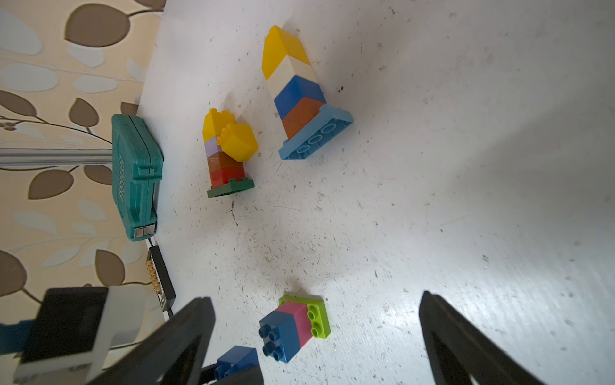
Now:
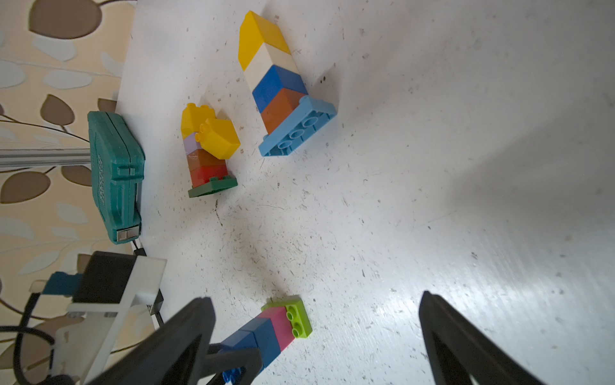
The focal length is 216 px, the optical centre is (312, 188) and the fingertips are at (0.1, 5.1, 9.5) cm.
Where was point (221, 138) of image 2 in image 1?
[241, 142]
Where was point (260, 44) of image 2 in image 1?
[284, 56]
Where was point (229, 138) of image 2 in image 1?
[248, 142]
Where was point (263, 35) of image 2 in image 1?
[286, 48]
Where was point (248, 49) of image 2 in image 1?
[271, 60]
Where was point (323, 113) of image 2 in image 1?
[341, 120]
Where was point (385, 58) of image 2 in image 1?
[401, 70]
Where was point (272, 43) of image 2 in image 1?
[294, 55]
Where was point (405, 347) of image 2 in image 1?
[415, 346]
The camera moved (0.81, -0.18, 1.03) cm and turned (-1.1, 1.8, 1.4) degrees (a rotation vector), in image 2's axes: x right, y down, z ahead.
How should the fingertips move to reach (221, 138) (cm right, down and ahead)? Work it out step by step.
In image 1: (241, 142)
Lens distortion: small
Without the rotation = (241, 142) rotated by (1.1, -1.8, -1.4) degrees = (232, 139)
Disparity in x = 232 - 221 = 11 px
Pixels from centre = 232 - 312 = -80 px
Depth = (focal length × move right - pixels from centre × move ahead) / disparity = (216 × 0.81 - (-80) × 1.03) / 11 = (174.96 - (-82.4)) / 11 = 257.36 / 11 = 23.4 cm
Right of the camera ≈ -9.9 cm
Down from the camera ≈ -5.0 cm
From the fingertips = (right, down, depth) - fingertips = (-9.9, -5.0, 23.4) - (0.1, 5.1, 9.5) = (-10.0, -10.1, 13.9) cm
Between the fingers? no
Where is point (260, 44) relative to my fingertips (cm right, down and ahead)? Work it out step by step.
In image 1: (284, 56)
Lens distortion: small
Without the rotation = (284, 56) rotated by (1.1, -1.8, -1.4) degrees = (273, 50)
Disparity in x = 273 - 260 = 13 px
Pixels from centre = 273 - 312 = -39 px
Depth = (focal length × move right - pixels from centre × move ahead) / disparity = (216 × 0.81 - (-39) × 1.03) / 13 = (174.96 - (-40.17)) / 13 = 215.13 / 13 = 16.5 cm
Right of the camera ≈ -4.0 cm
Down from the camera ≈ -10.2 cm
From the fingertips = (right, down, depth) - fingertips = (-4.0, -10.2, 16.5) - (0.1, 5.1, 9.5) = (-4.1, -15.3, 7.0) cm
Between the fingers? no
